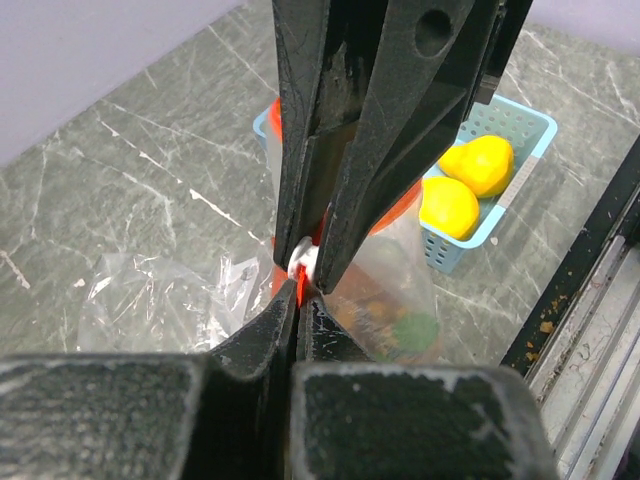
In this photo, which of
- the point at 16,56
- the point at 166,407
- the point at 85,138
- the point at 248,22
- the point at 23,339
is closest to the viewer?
the point at 166,407

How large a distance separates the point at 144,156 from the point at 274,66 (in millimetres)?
260

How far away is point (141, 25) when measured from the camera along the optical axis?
2.081 ft

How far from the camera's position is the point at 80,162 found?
22.65 inches

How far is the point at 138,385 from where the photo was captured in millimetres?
34

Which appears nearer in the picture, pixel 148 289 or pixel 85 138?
pixel 148 289

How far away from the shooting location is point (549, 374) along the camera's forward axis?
0.384 meters

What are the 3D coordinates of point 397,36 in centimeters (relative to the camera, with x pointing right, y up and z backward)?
(1.8, 4.8, -9.0)

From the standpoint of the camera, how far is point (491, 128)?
492 millimetres

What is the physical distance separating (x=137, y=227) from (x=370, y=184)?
18.63 inches

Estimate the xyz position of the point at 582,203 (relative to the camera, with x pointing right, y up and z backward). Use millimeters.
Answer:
(325, 48, -477)

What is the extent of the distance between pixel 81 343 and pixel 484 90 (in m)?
0.473

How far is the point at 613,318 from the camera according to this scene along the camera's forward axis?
0.404m

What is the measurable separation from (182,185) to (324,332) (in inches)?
19.51

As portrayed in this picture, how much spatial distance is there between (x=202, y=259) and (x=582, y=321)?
430 mm

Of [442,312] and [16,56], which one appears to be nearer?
[442,312]

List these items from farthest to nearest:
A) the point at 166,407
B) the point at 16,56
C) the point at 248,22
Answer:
the point at 248,22 → the point at 16,56 → the point at 166,407

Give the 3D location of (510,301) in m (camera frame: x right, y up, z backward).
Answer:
(0.208, -0.064, -0.423)

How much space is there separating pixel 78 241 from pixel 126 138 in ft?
0.595

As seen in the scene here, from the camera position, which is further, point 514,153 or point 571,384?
point 514,153

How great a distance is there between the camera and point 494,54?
129mm

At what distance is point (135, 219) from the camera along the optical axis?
51.7cm

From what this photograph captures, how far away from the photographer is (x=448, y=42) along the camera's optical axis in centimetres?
8.7
